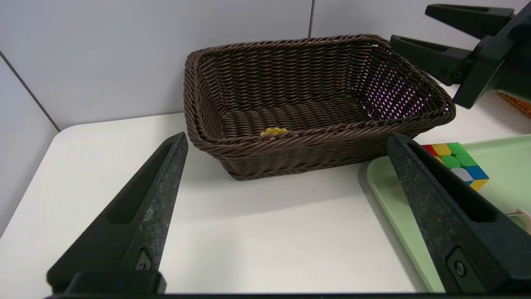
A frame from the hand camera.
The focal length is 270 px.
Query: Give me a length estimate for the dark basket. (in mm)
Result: 296 millimetres
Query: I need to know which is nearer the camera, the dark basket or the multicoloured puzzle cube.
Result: The multicoloured puzzle cube
